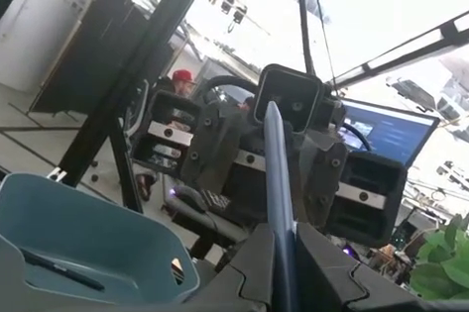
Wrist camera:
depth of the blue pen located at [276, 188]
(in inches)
5 in.
